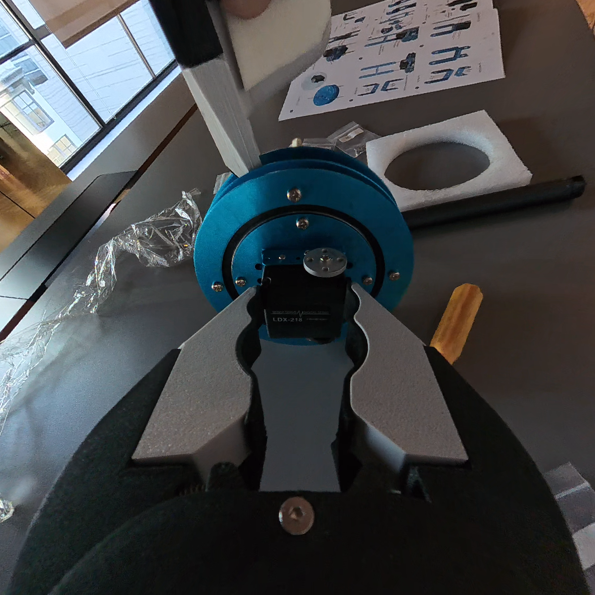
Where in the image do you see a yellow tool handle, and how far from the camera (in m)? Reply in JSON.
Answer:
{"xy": [454, 322], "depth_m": 0.175}

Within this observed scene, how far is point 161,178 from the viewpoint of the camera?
1.480 feet

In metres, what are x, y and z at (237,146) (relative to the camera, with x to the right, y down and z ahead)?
(-0.025, -0.062, 0.126)

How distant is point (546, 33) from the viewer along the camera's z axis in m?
0.368

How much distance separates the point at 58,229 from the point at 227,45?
1.566 ft

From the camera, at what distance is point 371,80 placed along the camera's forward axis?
16.70 inches

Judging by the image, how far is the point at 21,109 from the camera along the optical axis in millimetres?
2980

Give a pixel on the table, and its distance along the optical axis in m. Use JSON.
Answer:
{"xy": [522, 341], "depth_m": 0.172}

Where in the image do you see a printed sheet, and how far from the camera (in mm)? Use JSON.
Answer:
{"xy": [405, 48], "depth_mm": 432}

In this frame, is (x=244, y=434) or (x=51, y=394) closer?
(x=244, y=434)

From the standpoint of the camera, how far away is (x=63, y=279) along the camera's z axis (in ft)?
1.205

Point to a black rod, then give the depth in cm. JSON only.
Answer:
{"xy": [496, 202], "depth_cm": 22.0}

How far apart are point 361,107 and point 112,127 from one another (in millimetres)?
4309

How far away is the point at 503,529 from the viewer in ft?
0.158

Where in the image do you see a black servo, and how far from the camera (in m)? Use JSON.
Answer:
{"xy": [298, 303], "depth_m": 0.139}

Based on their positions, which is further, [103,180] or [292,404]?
[103,180]

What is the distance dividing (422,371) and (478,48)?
1.629ft

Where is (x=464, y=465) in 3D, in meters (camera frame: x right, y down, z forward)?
(0.035, 0.036, 0.059)

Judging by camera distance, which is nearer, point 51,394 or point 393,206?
point 393,206

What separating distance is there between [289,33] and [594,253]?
0.742 ft

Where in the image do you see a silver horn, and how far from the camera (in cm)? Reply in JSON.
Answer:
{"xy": [323, 262], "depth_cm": 13.3}

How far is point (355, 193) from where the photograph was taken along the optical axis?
0.126 m

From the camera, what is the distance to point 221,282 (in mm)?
165
